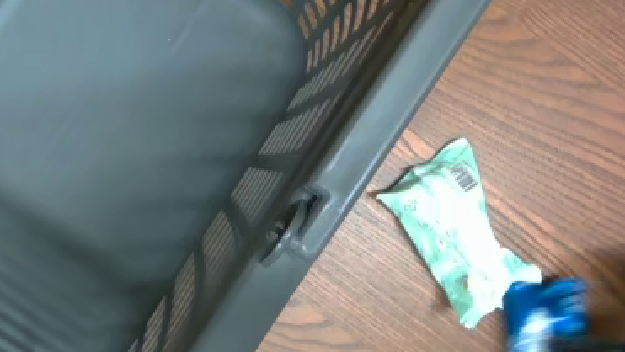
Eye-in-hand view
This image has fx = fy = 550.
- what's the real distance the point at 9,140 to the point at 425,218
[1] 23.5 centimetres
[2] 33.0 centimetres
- [2] 33.0 centimetres
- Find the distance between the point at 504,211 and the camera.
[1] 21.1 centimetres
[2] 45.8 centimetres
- [2] 45.8 centimetres
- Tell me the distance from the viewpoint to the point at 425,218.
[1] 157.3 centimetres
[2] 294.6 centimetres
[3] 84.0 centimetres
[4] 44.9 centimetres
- [4] 44.9 centimetres
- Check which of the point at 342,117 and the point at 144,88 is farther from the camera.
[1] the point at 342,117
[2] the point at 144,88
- [2] the point at 144,88
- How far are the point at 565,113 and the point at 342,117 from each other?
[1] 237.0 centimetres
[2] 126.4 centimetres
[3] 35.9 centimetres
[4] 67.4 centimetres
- [3] 35.9 centimetres
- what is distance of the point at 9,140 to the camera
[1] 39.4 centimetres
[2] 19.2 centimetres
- [1] 39.4 centimetres
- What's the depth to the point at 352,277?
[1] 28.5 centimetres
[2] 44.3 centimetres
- [2] 44.3 centimetres
